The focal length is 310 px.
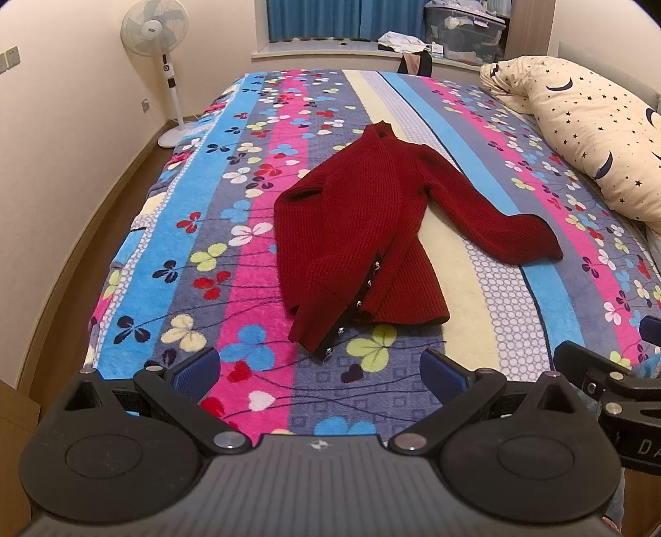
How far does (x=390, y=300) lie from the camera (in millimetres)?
416

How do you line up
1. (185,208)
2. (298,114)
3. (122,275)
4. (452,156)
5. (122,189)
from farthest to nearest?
(122,189) → (298,114) → (452,156) → (185,208) → (122,275)

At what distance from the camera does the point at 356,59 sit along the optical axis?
1.743 meters

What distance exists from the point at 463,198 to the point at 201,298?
553mm

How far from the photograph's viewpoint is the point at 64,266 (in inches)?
41.33

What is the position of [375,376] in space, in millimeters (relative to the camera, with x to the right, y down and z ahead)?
(70, 133, 386)

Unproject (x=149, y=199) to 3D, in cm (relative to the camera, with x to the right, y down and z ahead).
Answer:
(-41.0, -18.1, 63.3)

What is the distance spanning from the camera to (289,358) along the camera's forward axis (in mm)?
400

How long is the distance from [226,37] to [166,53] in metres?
0.423

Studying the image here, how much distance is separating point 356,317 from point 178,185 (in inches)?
21.14

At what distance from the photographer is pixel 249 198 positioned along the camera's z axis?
62.9cm

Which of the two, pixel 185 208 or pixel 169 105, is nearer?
pixel 185 208

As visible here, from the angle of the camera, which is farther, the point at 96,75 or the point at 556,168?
the point at 96,75

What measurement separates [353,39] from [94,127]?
2127 millimetres

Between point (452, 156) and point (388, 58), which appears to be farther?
point (388, 58)

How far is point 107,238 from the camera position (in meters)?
1.267

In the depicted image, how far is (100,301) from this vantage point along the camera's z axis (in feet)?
1.512

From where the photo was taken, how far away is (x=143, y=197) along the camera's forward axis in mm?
1468

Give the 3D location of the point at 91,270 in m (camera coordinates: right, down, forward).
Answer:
(-1.068, -0.022, 1.134)

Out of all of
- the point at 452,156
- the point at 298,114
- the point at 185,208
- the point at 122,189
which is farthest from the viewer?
the point at 122,189

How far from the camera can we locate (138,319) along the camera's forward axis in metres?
0.425

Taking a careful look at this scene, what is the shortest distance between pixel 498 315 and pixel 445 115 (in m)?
0.919

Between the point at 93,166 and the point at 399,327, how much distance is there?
1.669 metres
